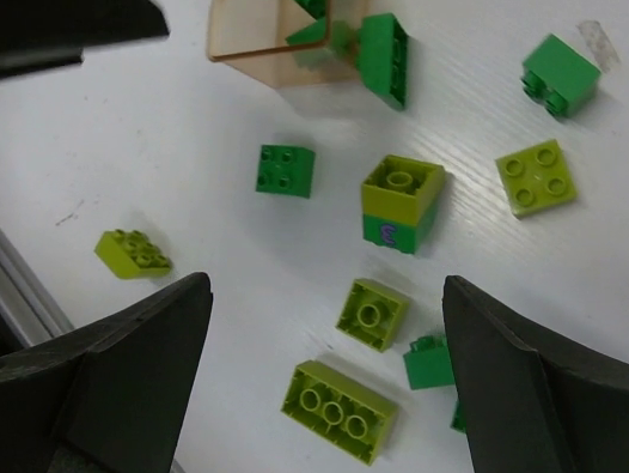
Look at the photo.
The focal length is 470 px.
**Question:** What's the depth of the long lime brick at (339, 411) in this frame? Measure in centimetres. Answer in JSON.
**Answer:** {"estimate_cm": 28.3}

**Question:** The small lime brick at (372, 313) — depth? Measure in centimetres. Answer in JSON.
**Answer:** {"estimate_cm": 27.6}

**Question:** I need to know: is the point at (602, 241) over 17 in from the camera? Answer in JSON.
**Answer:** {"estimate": false}

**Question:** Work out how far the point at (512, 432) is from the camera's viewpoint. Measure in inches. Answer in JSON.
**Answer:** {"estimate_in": 3.4}

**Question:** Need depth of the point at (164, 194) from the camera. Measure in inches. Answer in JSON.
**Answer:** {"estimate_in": 14.7}

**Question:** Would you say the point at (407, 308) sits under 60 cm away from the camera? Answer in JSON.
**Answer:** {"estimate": true}

